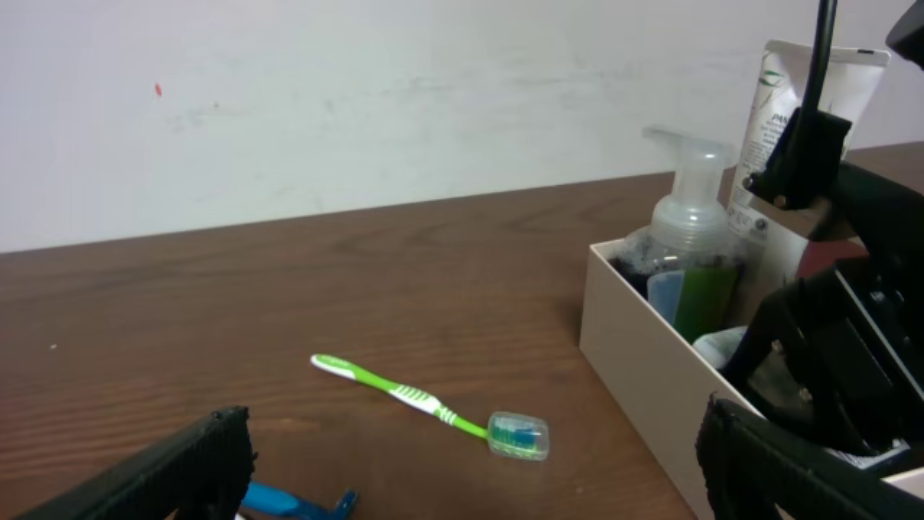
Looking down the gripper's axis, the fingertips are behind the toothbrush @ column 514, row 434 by 13.2 centimetres.
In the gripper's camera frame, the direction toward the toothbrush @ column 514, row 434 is down.
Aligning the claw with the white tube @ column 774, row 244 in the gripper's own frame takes 19.3 centimetres right and 4.6 centimetres down.
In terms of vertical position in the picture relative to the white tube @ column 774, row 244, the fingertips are further down.
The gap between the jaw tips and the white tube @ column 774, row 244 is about 27.8 centimetres.
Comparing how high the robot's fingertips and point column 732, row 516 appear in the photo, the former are higher.
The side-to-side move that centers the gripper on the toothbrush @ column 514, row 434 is 3.0 centimetres right.
